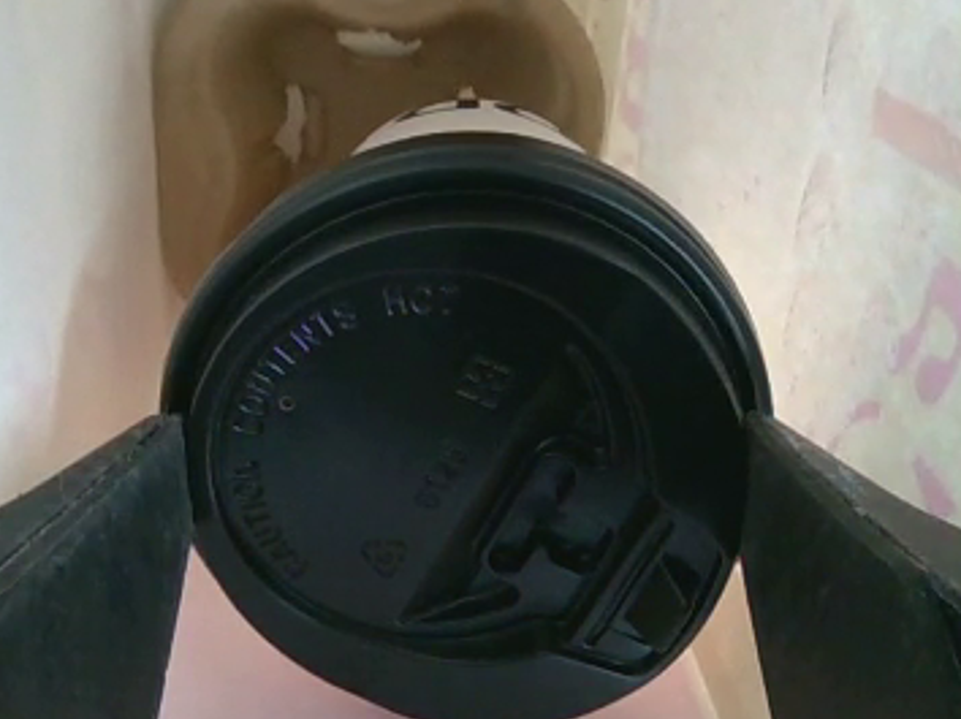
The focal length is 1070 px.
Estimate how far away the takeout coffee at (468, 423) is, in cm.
15.4
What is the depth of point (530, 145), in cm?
14.1
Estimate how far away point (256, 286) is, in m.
0.140
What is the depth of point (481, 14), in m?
0.242
